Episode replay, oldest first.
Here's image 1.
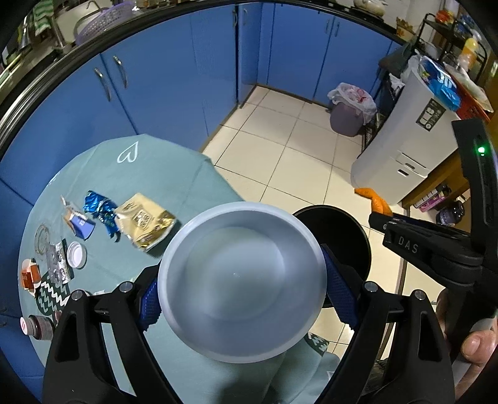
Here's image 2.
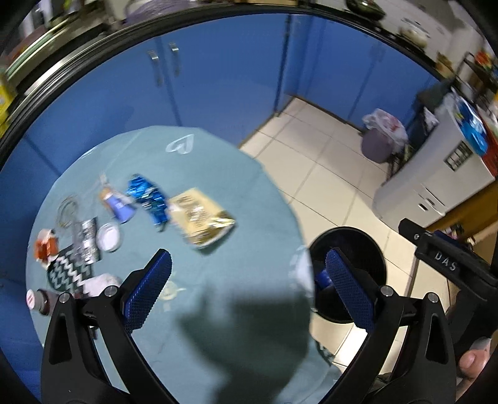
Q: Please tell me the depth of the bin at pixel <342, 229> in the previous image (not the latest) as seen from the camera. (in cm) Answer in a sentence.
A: Measured from the camera, the bin at pixel <342, 229> in the previous image (not the latest) is 42.1 centimetres away.
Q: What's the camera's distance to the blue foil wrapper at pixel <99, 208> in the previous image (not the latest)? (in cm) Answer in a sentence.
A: The camera sees the blue foil wrapper at pixel <99, 208> in the previous image (not the latest) at a depth of 20.0 centimetres.
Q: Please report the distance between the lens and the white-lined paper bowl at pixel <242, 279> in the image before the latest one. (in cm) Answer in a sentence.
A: The white-lined paper bowl at pixel <242, 279> in the image before the latest one lies at roughly 11.0 centimetres from the camera.
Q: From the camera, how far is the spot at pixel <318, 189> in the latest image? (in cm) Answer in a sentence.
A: In camera coordinates, the spot at pixel <318, 189> in the latest image has a depth of 95.9 centimetres.
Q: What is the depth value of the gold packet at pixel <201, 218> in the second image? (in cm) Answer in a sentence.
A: The distance between the lens and the gold packet at pixel <201, 218> in the second image is 21.5 centimetres.
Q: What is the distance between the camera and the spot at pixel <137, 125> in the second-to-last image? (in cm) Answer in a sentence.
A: The distance from the camera to the spot at pixel <137, 125> in the second-to-last image comes out to 50.0 centimetres.
